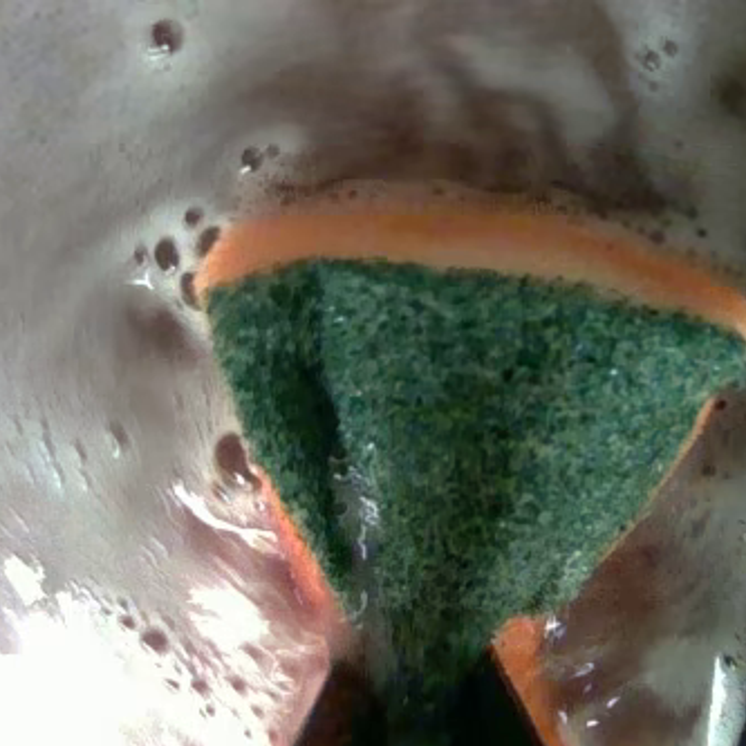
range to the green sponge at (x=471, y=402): 3.2 in
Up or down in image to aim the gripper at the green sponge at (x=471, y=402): up
